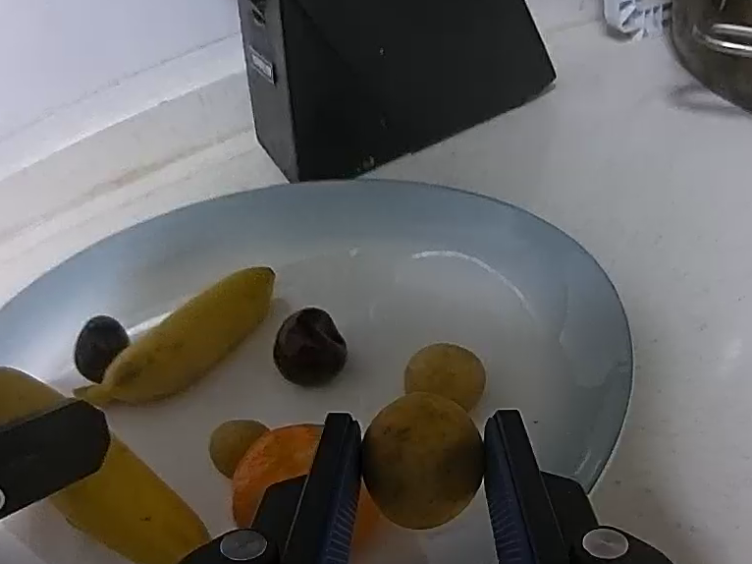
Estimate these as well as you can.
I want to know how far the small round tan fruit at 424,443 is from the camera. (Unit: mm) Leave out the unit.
113
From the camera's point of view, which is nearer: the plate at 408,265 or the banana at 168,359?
banana
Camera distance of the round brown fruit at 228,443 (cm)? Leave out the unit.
19
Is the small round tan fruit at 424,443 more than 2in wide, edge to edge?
No
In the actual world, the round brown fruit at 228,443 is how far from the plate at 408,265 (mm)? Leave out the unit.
111
